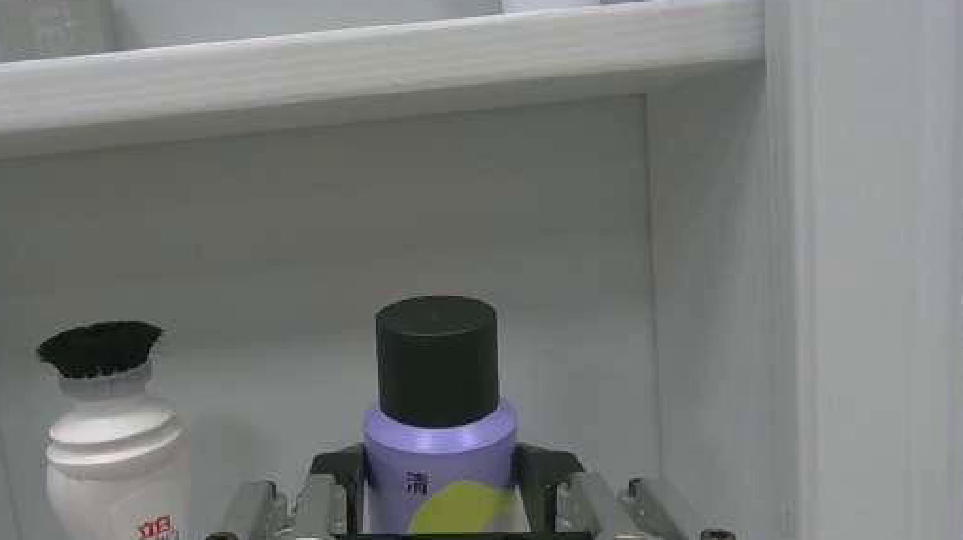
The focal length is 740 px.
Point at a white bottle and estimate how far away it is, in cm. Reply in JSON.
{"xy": [119, 450], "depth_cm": 21.6}
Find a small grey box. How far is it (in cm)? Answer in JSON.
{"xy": [51, 14], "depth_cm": 23.8}
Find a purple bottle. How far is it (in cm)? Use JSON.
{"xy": [442, 429], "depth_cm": 20.3}
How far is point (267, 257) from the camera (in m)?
0.291
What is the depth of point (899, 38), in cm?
17.4
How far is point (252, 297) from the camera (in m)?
0.293
